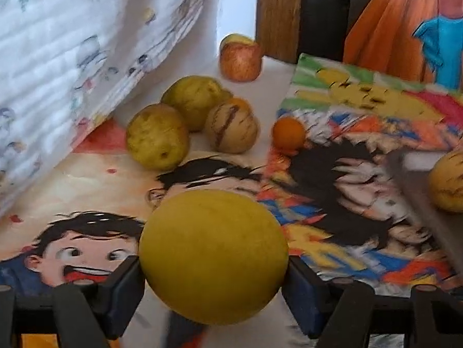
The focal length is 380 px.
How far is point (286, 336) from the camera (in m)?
0.166
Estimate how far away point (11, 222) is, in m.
0.225
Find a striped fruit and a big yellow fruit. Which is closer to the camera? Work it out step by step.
Striped fruit: at (457, 180), depth ≈ 24.8 cm
Big yellow fruit: at (213, 252), depth ≈ 12.3 cm
Depths: 12.3 < 24.8
Closer: big yellow fruit
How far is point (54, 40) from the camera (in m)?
0.196
